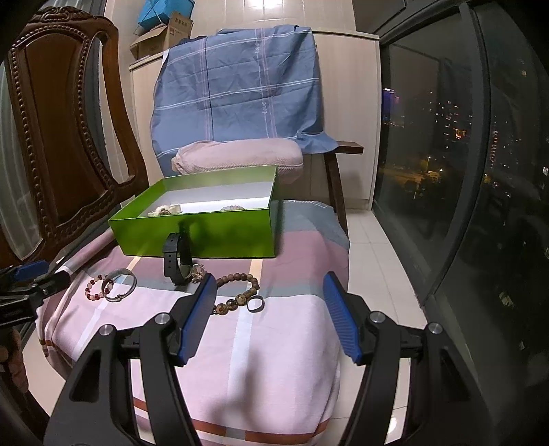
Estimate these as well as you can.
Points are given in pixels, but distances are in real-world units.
### how far apart point x=428, y=333 and point x=332, y=117
1167 millimetres.

### Camera distance of point x=332, y=117?
1011 millimetres.

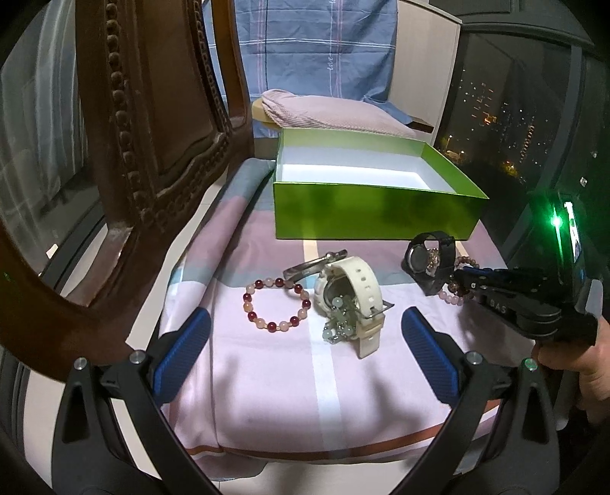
### how far apart point x=229, y=143 and point x=407, y=290
273 millimetres.

### Camera distance of point x=379, y=135?
376 millimetres.

